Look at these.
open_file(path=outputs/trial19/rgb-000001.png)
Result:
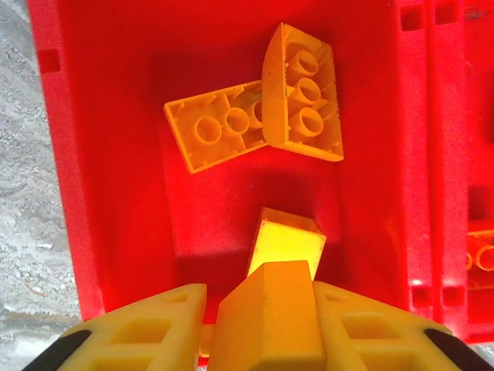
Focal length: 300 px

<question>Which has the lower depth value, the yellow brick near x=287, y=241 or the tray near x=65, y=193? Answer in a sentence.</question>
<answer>The tray is the nearer one.</answer>
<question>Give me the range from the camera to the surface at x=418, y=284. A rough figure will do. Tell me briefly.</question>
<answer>10 centimeters.</answer>
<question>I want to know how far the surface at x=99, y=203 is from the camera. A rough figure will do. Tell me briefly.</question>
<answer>11 centimeters or so.</answer>
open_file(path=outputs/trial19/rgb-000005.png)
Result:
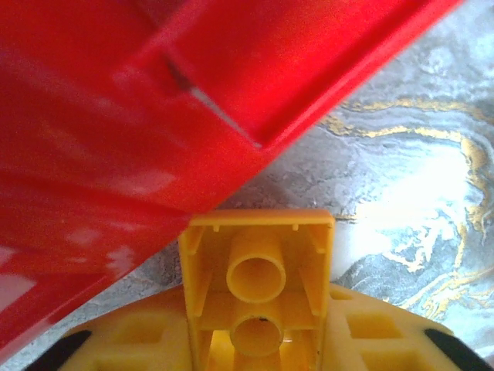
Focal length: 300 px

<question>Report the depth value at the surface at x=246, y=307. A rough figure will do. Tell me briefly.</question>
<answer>Roughly 7 centimeters.</answer>
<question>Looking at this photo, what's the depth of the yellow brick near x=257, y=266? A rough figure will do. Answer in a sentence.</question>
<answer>It's 7 centimeters away.</answer>
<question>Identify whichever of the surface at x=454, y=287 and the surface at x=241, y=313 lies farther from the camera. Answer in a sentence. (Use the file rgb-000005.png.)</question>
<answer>I think the surface at x=454, y=287.</answer>
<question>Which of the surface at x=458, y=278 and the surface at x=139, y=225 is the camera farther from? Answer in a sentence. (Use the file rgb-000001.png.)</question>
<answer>That's the surface at x=139, y=225.</answer>
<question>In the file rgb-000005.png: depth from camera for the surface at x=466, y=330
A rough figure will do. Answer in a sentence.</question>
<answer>I'd say 10 centimeters.</answer>
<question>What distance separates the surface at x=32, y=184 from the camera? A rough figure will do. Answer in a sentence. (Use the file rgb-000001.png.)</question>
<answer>Its depth is about 18 centimeters.</answer>
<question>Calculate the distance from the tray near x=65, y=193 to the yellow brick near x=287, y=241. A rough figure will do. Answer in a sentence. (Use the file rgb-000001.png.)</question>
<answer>My estimate is 9 centimeters.</answer>
